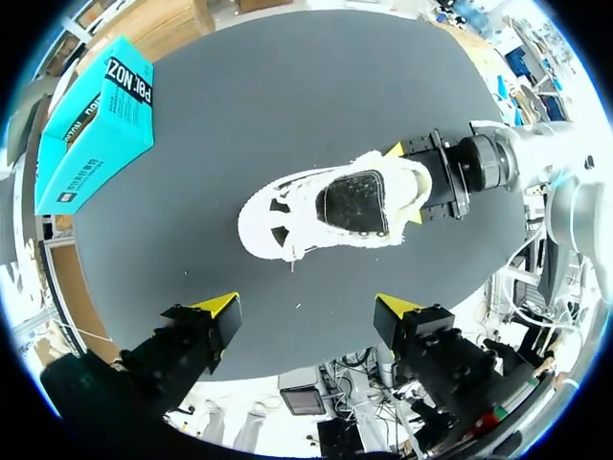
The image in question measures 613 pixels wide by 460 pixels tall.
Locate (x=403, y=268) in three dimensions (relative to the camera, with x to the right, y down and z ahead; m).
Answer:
(0.150, 0.068, 0.290)

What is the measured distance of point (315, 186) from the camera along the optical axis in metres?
0.189

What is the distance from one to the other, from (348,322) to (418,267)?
144 millimetres

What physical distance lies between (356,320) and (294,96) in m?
0.363

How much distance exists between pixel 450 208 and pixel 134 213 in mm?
505

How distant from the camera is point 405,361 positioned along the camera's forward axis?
6.1 centimetres

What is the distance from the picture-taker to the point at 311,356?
0.957ft

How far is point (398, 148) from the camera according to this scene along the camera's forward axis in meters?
0.251

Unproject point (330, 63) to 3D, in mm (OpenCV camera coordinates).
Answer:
(38, -277, 263)

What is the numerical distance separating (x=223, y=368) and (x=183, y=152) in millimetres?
384

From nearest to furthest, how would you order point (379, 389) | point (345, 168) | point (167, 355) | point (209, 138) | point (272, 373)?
point (167, 355)
point (345, 168)
point (209, 138)
point (272, 373)
point (379, 389)

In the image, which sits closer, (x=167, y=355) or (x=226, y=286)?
(x=167, y=355)

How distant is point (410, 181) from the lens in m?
0.253

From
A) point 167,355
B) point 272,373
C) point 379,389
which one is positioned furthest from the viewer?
point 379,389

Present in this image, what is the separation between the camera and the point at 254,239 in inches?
9.14

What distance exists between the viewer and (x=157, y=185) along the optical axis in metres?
0.259

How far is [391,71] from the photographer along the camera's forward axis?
0.270m

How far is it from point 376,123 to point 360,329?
330mm

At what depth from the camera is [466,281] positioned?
0.304m

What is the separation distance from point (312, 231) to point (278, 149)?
141mm

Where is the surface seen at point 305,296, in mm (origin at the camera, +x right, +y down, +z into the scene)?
(-5, 103, 283)

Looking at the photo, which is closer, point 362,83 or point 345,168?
point 345,168
